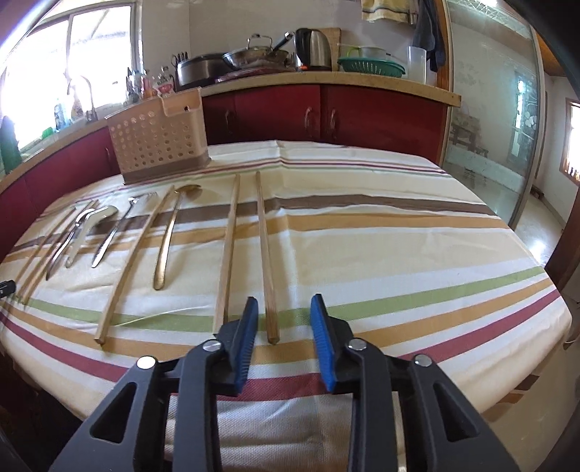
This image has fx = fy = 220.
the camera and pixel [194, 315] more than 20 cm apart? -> No
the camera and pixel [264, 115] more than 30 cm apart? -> Yes
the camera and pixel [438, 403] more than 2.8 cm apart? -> Yes
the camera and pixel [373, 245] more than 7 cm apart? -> Yes
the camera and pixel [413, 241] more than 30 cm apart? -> No
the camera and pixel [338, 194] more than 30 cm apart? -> No
